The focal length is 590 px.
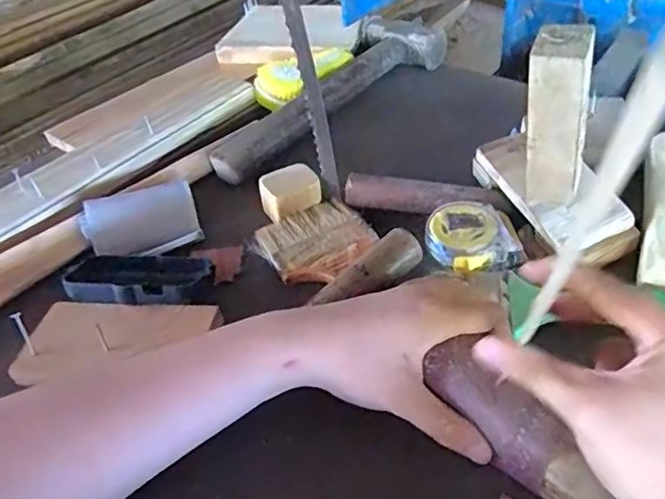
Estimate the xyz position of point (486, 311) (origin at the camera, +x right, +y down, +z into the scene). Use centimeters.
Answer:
(10.0, 4.0, 37.3)

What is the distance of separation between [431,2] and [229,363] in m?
2.346

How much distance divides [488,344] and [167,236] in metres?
0.331

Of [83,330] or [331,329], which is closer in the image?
[331,329]

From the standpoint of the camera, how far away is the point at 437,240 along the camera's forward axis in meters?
0.483

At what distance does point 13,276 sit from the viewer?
19.91 inches

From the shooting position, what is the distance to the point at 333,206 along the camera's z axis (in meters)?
0.540

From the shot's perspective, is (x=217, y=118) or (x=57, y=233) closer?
(x=57, y=233)

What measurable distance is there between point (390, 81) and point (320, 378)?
0.468 metres

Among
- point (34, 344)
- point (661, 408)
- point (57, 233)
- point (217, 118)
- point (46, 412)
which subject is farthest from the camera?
point (217, 118)

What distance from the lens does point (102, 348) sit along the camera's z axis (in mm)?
444

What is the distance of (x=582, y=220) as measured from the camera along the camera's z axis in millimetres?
444

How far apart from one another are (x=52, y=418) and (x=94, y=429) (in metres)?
0.025

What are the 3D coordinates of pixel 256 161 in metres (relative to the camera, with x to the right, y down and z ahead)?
(-0.075, -0.089, 0.606)

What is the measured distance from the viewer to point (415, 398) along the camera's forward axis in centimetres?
35.1

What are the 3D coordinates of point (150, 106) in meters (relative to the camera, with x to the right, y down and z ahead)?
(-0.204, -0.163, 0.689)

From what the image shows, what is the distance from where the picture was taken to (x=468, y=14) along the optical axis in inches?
96.54

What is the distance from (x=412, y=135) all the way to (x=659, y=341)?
453 millimetres

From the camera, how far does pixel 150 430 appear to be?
34.3 cm

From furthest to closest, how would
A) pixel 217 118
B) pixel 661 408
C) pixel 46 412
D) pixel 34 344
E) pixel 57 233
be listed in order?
pixel 217 118
pixel 57 233
pixel 34 344
pixel 46 412
pixel 661 408

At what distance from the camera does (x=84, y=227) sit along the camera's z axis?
1.750 ft

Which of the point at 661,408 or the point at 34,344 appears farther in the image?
the point at 34,344

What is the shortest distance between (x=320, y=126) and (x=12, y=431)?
308 mm
